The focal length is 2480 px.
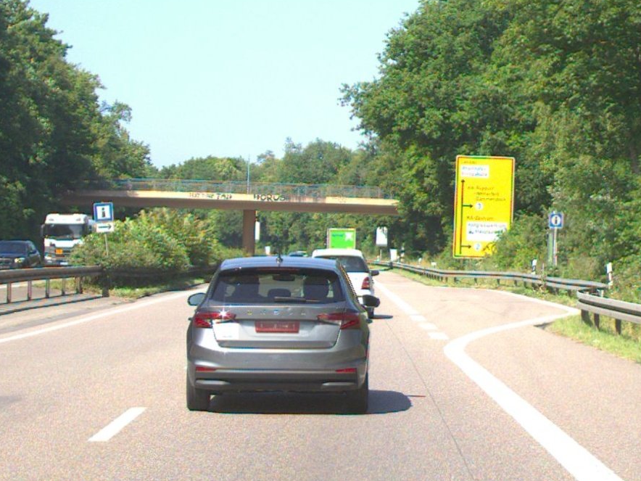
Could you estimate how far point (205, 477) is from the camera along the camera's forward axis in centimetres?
1672

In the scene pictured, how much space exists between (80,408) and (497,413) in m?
3.97

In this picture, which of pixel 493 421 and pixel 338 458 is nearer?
pixel 338 458

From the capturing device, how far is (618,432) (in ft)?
69.5

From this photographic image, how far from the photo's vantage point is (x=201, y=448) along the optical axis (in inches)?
748

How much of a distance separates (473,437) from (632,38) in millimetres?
49661

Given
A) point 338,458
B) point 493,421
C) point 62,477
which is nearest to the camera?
point 62,477

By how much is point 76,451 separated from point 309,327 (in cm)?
339

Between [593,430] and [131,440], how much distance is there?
4277 millimetres

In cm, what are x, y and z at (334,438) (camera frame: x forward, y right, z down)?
(2005, 11, 159)

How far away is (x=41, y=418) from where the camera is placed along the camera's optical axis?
73.2ft

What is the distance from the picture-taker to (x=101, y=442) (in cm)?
1955

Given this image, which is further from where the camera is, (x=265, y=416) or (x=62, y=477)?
(x=265, y=416)

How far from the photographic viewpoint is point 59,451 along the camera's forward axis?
738 inches

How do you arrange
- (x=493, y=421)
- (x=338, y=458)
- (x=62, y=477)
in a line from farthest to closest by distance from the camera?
(x=493, y=421), (x=338, y=458), (x=62, y=477)

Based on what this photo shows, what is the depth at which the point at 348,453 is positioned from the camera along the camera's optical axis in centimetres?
1874

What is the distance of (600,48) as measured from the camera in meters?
70.8

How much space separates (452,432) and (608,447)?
1835 mm

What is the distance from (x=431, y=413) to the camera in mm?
23643

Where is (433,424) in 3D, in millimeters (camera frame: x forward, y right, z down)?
(21985, 1002, 1615)

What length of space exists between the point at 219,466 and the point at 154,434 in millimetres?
2979

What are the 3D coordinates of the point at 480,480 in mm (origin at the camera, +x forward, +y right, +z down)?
(16785, 1083, 1614)
